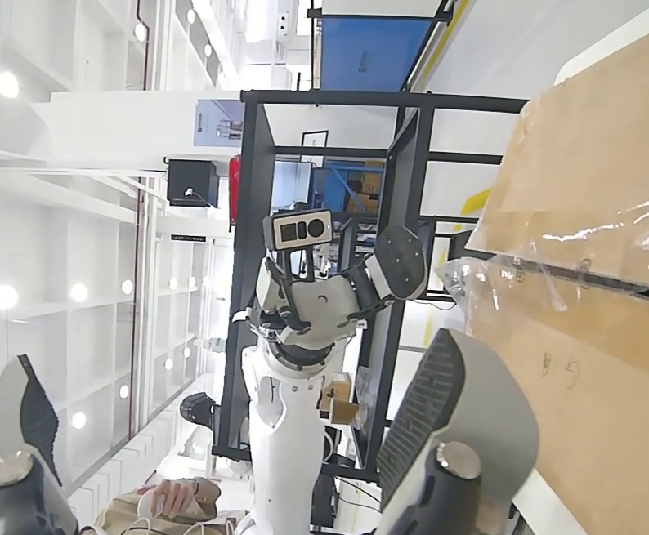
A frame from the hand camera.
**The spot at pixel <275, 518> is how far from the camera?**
approximately 44.2cm

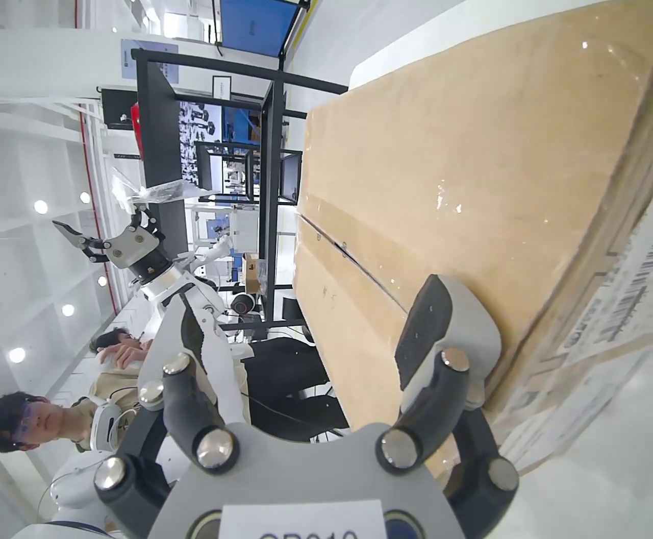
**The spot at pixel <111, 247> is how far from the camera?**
approximately 37.8cm

